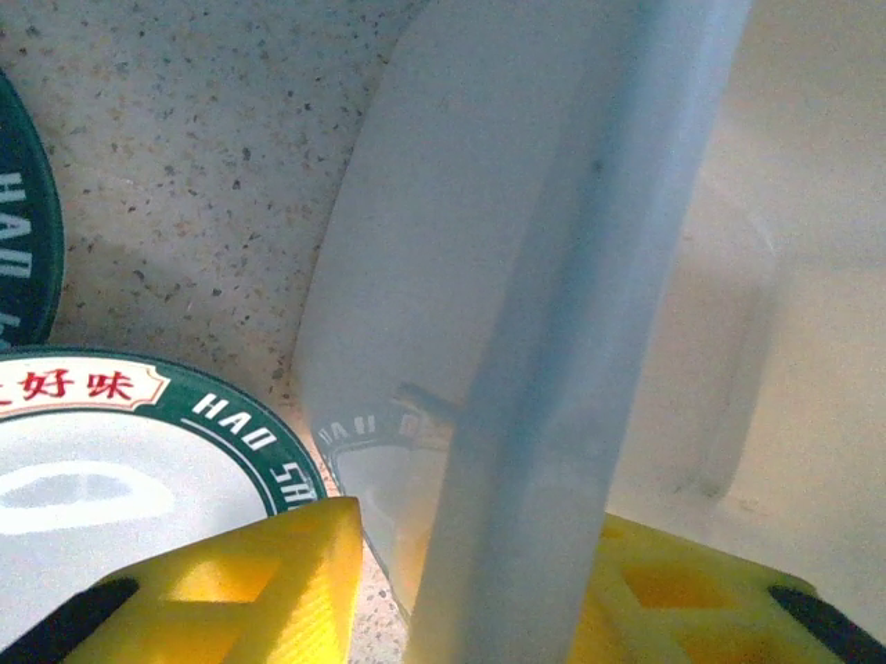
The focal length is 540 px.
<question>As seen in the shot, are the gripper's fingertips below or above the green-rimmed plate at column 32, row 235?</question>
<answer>Below.</answer>
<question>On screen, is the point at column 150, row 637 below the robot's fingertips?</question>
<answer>Yes.</answer>
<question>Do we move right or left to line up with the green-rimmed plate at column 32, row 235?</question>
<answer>Left.</answer>
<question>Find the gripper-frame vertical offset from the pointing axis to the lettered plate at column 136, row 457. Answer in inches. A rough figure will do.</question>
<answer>2 in down.</answer>
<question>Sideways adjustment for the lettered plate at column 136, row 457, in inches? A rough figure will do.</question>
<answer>4 in to the left.</answer>
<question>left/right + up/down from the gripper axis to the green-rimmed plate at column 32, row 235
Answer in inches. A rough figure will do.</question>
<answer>5 in to the left / 1 in up.</answer>
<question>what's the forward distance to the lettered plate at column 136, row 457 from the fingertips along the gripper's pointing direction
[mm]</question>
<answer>77 mm.</answer>
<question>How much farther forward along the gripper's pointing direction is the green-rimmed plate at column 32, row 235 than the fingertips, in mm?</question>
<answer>83 mm.</answer>
